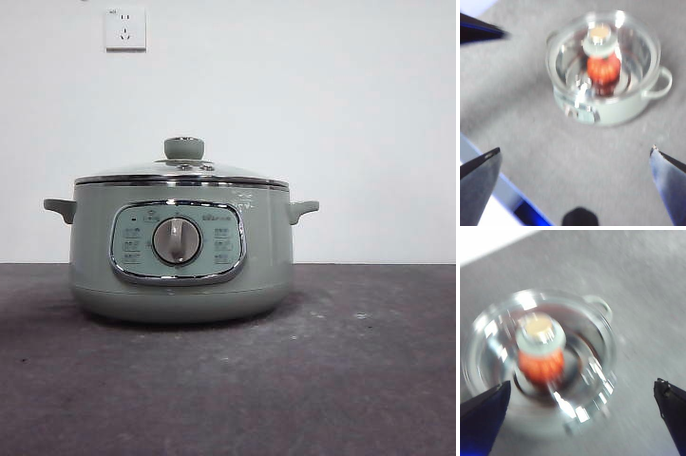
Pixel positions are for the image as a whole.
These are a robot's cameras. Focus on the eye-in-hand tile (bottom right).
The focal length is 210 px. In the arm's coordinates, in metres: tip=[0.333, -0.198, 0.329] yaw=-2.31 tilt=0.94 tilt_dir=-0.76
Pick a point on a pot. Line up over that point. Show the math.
Pot: pixel (495, 363)
Going straight down, the gripper lands at: (579, 452)
Gap right in the image ≈ -0.150 m
Gap up in the image ≈ 0.129 m
Image right, in the arm's axes = (cos(yaw), sin(yaw)) = (cos(-2.31), sin(-2.31)) = (-0.674, -0.739)
Image up, in the arm's axes = (-sin(yaw), cos(yaw)) = (0.739, -0.674)
Move = gap right × image right + gap up × image up = -0.150 × (-0.674, -0.739) + 0.129 × (0.739, -0.674) = (0.196, 0.024) m
New position = tip + move = (0.333, -0.198) + (0.196, 0.024) = (0.529, -0.174) m
Distance to move = √(0.196² + 0.024²) = 0.197 m
Already lined up (within 0.02 m)? 0.197 ≥ 0.02, so no
